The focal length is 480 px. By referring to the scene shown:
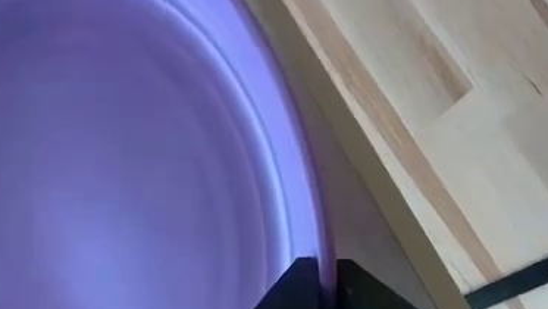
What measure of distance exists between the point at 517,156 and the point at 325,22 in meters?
0.142

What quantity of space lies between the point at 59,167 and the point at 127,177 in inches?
1.11

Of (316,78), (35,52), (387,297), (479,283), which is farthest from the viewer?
(479,283)

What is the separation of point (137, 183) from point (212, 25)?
56 mm

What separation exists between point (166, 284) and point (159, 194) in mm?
27

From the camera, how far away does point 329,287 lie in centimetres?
9.0

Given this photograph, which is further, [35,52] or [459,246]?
[459,246]

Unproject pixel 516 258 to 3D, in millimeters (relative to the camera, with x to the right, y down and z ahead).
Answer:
(122, 52, 232)

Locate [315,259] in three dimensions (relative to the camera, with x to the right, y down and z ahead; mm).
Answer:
(9, 22, 99)

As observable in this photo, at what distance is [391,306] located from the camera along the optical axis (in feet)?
0.252

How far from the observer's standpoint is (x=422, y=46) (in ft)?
0.847

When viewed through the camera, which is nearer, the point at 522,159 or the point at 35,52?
the point at 35,52

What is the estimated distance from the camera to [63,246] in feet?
0.515

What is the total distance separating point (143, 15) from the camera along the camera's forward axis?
0.126 meters

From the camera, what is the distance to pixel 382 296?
8.1 centimetres

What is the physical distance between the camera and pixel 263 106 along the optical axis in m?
0.106

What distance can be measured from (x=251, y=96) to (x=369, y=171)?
0.034 metres

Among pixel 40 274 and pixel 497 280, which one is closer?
pixel 40 274

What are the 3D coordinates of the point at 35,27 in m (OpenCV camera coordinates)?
(-0.071, -0.038, 0.148)

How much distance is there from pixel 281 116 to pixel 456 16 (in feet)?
0.596

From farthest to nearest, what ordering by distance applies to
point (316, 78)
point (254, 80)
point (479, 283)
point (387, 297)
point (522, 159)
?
point (479, 283)
point (522, 159)
point (316, 78)
point (254, 80)
point (387, 297)

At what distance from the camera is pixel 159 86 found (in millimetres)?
131

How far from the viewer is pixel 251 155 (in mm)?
116
